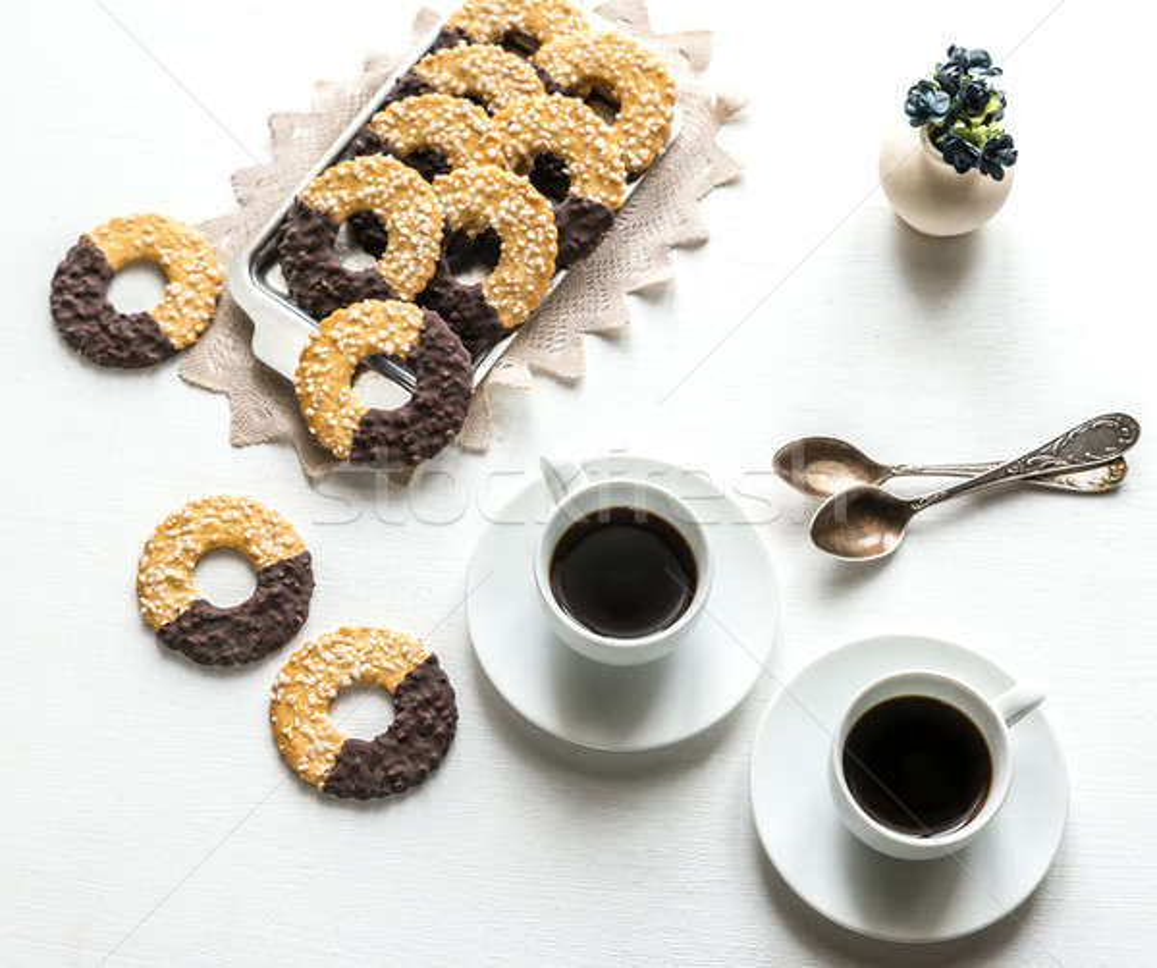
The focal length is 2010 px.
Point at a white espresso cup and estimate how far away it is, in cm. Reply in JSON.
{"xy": [980, 720], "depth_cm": 71.4}
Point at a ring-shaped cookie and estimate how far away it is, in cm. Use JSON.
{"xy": [513, 263], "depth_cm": 79.6}
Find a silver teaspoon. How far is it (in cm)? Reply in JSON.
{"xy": [861, 469], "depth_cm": 78.9}
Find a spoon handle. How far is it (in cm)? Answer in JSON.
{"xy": [1053, 481], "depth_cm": 78.9}
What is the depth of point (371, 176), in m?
0.801
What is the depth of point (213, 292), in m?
0.818
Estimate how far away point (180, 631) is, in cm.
78.0
